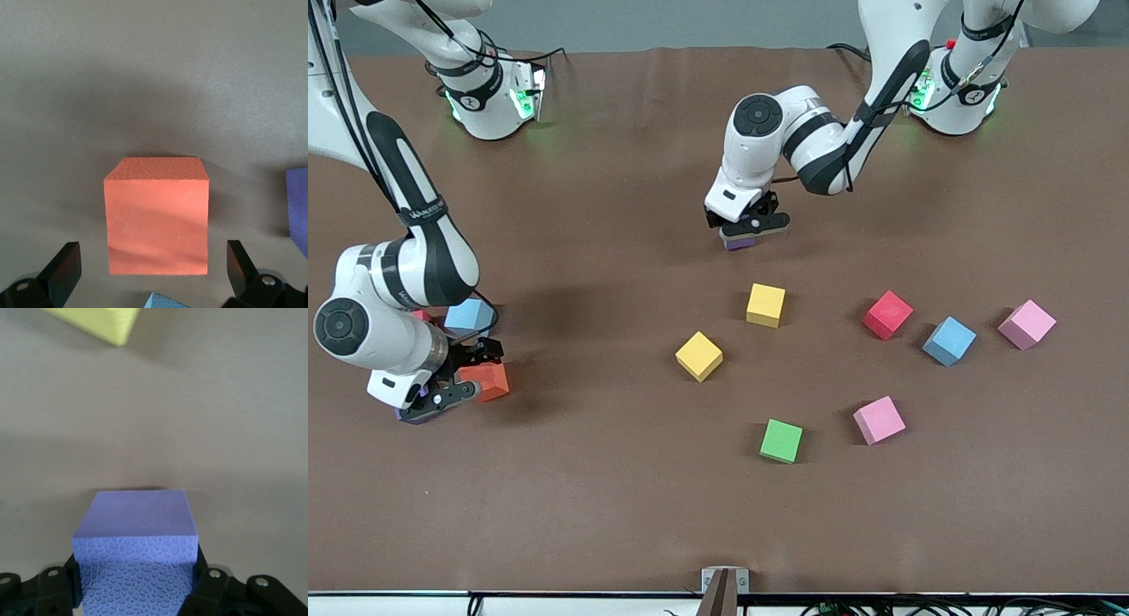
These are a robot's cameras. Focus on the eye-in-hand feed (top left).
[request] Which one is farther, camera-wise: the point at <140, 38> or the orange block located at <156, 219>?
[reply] I'd go with the point at <140, 38>.
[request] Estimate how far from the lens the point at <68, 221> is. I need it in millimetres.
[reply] Around 214 millimetres.
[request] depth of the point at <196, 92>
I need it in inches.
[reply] Maybe 7.1 inches.
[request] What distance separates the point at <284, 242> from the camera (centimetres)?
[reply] Maybe 19.5 centimetres.
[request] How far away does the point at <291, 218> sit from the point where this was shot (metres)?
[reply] Maybe 0.185 metres.
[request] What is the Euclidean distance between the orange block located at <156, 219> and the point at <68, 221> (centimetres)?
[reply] Around 11.1 centimetres.
